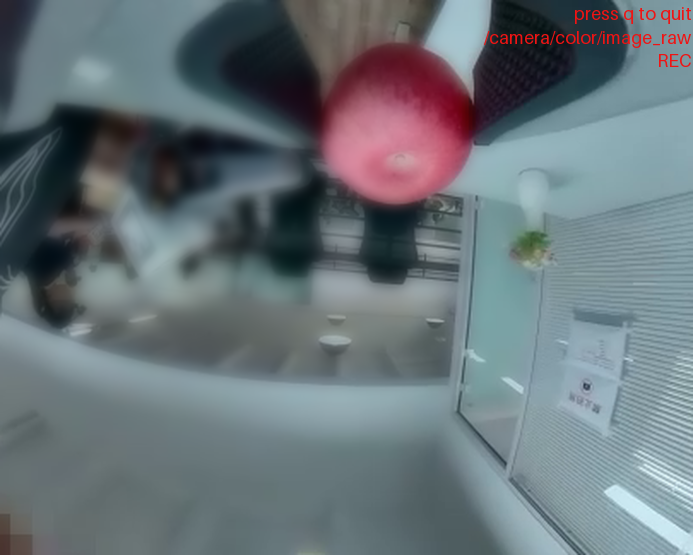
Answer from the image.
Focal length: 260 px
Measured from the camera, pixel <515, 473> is 1.2 m away.
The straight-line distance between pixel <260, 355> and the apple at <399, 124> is 4.8 m.
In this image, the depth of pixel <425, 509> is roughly 2.3 m.
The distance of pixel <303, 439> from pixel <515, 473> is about 1.9 m.
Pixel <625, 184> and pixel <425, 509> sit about 3.5 m from each other.
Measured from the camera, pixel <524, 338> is 1.4 m away.
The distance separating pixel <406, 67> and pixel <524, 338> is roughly 1.8 m.
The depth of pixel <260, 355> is 4.4 m.
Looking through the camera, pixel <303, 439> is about 2.4 m away.
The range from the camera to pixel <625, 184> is 0.5 m.
